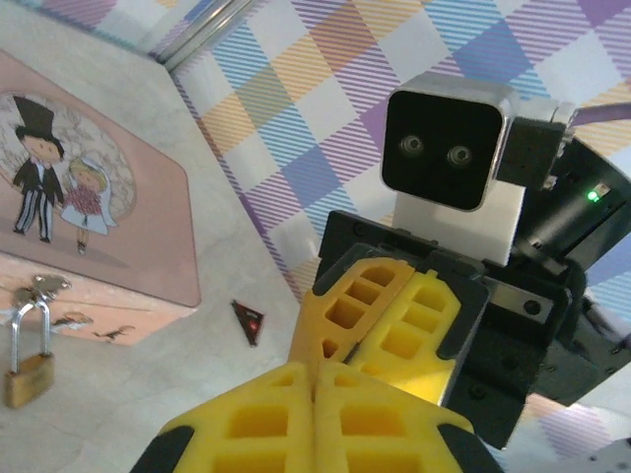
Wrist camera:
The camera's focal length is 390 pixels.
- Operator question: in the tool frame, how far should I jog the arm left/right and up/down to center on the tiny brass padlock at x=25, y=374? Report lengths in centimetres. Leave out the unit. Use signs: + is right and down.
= (-19.0, 12.1)
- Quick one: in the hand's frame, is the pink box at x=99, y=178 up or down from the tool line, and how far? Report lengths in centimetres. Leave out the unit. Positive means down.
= 2.0
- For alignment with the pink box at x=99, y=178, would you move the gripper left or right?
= left
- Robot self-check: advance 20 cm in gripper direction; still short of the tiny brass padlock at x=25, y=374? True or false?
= false
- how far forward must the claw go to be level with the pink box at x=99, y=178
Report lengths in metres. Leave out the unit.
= 0.230
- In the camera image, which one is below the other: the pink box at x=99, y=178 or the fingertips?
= the fingertips
